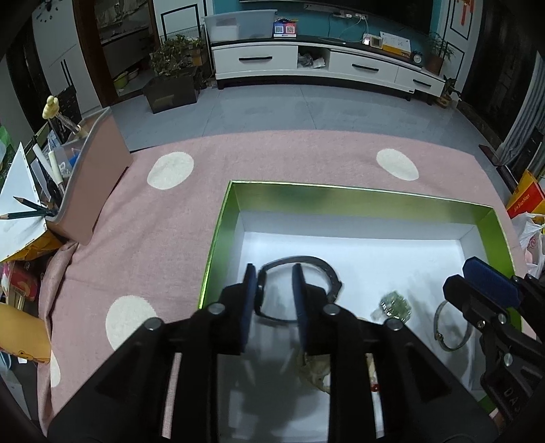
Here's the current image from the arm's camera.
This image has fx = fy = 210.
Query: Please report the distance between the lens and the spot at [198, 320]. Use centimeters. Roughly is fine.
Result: 7 centimeters
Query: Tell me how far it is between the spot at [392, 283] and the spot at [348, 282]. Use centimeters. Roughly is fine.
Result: 5 centimeters
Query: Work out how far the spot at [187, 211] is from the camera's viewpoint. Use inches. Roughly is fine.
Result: 9 inches
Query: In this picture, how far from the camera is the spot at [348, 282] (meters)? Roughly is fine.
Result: 0.17 meters
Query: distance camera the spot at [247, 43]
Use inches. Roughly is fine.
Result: 42 inches
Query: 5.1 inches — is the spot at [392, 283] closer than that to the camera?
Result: no
